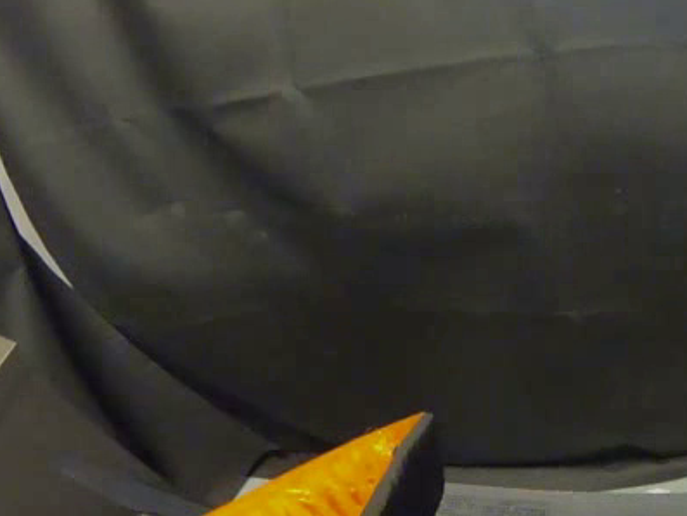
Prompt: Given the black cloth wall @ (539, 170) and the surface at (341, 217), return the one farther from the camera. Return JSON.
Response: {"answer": "surface at (341, 217)"}

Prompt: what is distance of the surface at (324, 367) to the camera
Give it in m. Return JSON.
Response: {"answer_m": 0.950}

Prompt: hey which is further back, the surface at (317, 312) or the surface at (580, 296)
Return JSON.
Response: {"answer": "surface at (317, 312)"}

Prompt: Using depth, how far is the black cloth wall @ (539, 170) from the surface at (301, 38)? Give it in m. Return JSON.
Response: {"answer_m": 0.350}

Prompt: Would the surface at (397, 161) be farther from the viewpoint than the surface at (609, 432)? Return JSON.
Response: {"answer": false}

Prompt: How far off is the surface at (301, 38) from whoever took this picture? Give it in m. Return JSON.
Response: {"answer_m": 0.657}

